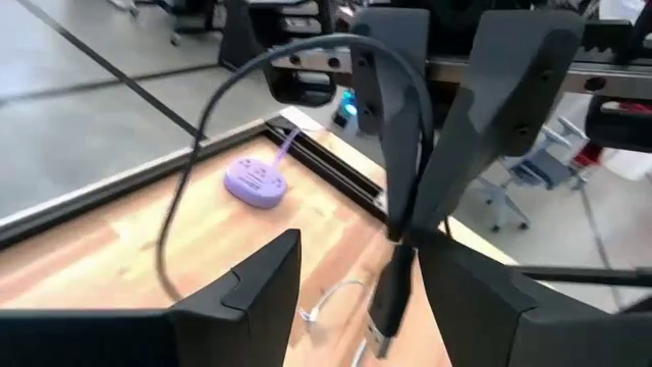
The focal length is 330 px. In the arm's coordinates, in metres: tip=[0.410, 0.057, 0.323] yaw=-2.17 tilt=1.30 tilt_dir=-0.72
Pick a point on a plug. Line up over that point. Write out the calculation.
Plug: at (392, 290)
Where the gripper would land: (358, 243)
Error right in the image ~ 0.018 m
Error up in the image ~ -0.006 m
Image right, in the arm's axes = (cos(yaw), sin(yaw)) = (cos(-2.17), sin(-2.17)) = (-0.564, -0.826)
Image up, in the arm's axes = (-sin(yaw), cos(yaw)) = (0.826, -0.564)
Move = error right * image right + error up * image up = 0.018 * (-0.564, -0.826) + (-0.006) * (0.826, -0.564) = (-0.015, -0.011) m
Goal = tip + move = (0.410, 0.057) + (-0.015, -0.011) = (0.395, 0.046) m
Length of the move = sqrt((-0.015)**2 + (-0.011)**2) = 0.019 m
Already lined up (within 0.02 m)? 0.019 < 0.02, so yes
